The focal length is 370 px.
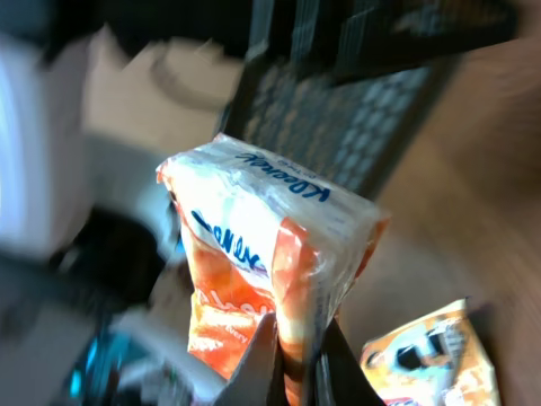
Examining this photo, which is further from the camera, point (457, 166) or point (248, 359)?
point (457, 166)

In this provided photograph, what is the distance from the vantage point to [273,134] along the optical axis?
1.754 ft

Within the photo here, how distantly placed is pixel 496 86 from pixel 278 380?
0.427 metres

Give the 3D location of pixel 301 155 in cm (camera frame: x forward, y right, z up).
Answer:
(55.8, 4.8, 7.3)

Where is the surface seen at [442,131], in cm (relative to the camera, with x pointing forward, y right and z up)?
(45.9, 22.4, 9.3)

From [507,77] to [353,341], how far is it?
1.210 feet

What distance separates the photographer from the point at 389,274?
45.6cm

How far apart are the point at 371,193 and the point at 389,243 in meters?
0.138

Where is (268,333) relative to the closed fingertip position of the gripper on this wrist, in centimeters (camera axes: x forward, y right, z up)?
(-1.3, -0.8, 0.6)

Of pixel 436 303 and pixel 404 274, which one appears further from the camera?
pixel 404 274

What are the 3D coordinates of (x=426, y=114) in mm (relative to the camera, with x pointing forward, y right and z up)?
(513, 227, 129)

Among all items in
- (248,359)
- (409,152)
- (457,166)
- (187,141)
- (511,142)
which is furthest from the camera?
(187,141)

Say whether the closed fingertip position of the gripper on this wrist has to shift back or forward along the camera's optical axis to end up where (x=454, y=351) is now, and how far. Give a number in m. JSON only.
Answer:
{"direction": "forward", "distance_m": 0.170}

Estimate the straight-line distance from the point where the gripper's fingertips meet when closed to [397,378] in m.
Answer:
0.240

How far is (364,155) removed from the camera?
55.6 cm

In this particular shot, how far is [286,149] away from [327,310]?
487mm

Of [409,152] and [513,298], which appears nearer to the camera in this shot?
[513,298]

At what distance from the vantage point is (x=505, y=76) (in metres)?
0.371

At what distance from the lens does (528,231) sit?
0.272 metres

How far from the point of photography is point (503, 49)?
39.3 centimetres

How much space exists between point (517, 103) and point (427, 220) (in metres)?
0.153

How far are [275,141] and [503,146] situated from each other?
0.989 ft

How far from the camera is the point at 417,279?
0.394m

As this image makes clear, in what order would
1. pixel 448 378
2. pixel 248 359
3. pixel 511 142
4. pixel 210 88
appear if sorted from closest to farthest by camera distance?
1. pixel 248 359
2. pixel 448 378
3. pixel 511 142
4. pixel 210 88

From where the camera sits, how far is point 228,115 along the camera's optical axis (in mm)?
506

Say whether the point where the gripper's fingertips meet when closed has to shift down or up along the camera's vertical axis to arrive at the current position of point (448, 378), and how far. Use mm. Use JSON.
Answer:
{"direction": "down", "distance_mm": 96}

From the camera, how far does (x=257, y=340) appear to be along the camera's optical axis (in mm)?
78
